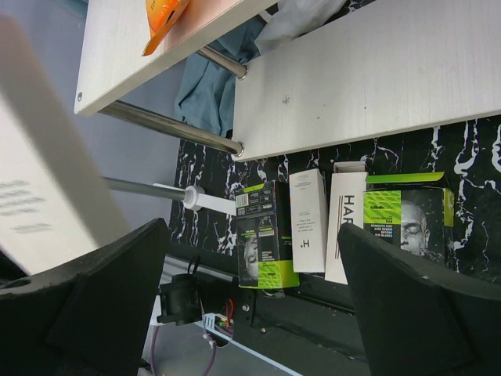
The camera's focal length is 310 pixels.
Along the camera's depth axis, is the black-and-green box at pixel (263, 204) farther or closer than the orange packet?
farther

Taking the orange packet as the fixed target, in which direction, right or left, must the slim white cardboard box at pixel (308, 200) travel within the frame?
left

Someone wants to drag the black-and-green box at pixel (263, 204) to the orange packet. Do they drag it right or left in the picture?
left

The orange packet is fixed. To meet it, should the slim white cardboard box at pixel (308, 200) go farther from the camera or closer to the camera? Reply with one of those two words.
closer

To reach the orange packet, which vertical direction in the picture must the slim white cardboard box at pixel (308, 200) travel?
up

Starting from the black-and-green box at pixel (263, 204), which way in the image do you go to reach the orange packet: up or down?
up

